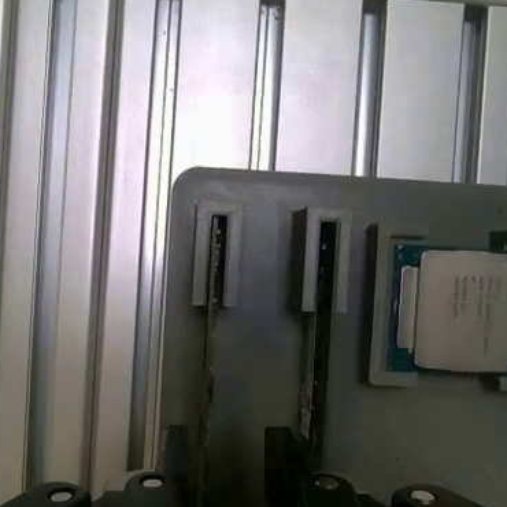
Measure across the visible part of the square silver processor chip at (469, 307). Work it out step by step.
True size ≈ 4.3 cm
Opposite edges: (465, 372), (473, 250)
Size in pixels = √((473 − 465)² + (372 − 250)²) = 122 px
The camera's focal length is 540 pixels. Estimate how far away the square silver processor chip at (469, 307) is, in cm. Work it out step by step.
Depth = focal length × true size ÷ size in pixels = 540 × 4.3 ÷ 122 = 19.0 cm
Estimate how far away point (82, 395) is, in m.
0.206
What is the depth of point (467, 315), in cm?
18.7
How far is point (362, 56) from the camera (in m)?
0.209
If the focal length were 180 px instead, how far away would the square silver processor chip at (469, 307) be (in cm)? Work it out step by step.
Depth = focal length × true size ÷ size in pixels = 180 × 4.3 ÷ 122 = 6.3 cm
